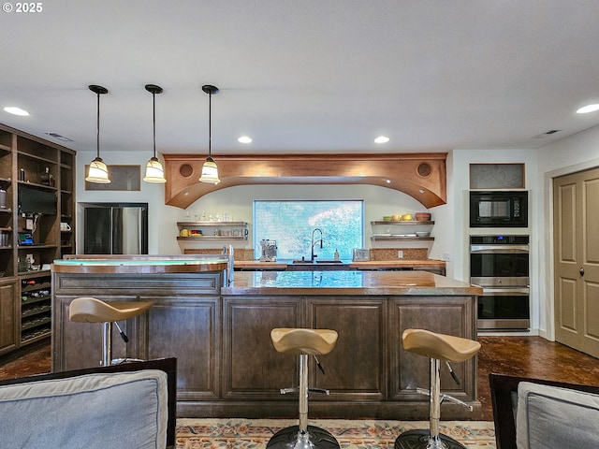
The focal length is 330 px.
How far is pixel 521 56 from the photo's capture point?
6.93 ft

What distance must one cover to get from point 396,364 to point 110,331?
6.88ft

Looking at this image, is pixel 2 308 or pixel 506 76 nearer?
pixel 506 76

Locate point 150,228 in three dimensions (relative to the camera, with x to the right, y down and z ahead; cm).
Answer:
(-208, 6, 453)

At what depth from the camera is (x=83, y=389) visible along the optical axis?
104 cm

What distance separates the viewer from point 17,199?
373 centimetres

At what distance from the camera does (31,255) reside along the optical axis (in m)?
4.13

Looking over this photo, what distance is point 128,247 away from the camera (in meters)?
4.51

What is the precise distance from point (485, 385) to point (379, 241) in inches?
111

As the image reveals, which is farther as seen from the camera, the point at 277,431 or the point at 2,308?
the point at 2,308

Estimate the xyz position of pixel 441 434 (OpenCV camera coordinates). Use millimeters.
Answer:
(963, 1427, 2211)

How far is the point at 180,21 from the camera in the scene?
177cm

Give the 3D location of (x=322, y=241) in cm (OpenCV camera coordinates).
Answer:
(39, 30, 556)

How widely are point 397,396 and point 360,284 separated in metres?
0.85

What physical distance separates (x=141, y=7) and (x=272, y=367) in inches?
94.6

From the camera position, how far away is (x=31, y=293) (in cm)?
402

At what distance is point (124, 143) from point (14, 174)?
121 centimetres

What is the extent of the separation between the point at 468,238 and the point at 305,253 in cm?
250

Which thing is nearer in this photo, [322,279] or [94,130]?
[322,279]

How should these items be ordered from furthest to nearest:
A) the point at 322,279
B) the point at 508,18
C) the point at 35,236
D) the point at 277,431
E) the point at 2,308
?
the point at 35,236, the point at 2,308, the point at 322,279, the point at 277,431, the point at 508,18

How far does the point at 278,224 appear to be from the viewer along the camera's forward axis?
5605 millimetres

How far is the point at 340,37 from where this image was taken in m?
1.92

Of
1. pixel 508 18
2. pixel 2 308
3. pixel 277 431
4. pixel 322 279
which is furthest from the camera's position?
pixel 2 308
